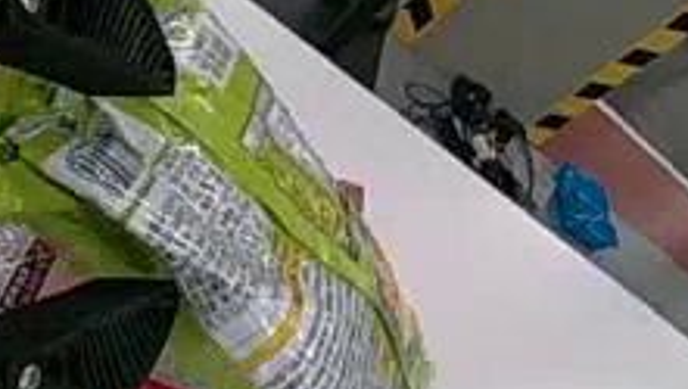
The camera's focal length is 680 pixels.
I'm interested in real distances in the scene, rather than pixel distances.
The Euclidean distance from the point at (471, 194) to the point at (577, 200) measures 186 centimeters.
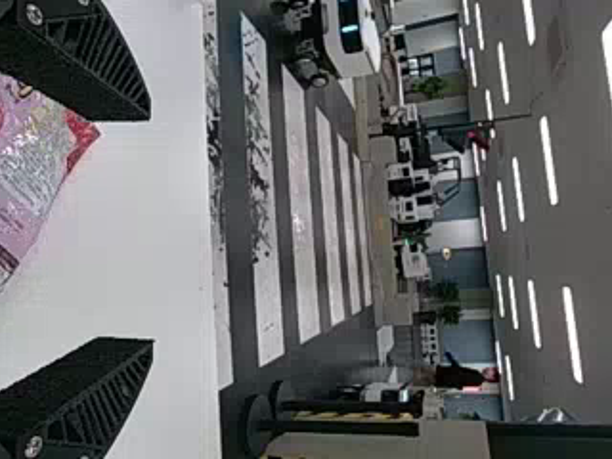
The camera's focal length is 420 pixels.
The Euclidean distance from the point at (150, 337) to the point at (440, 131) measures 647 centimeters.
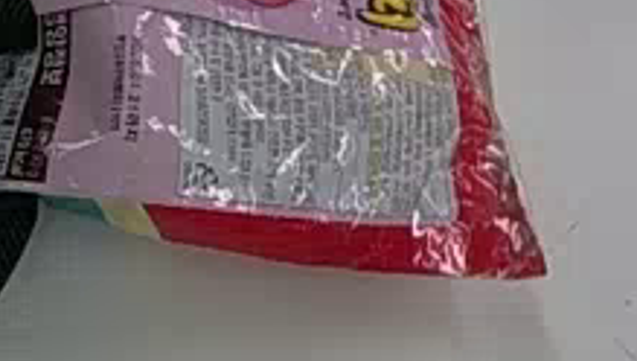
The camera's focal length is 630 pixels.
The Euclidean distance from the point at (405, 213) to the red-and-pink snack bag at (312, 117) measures 5 centimeters.
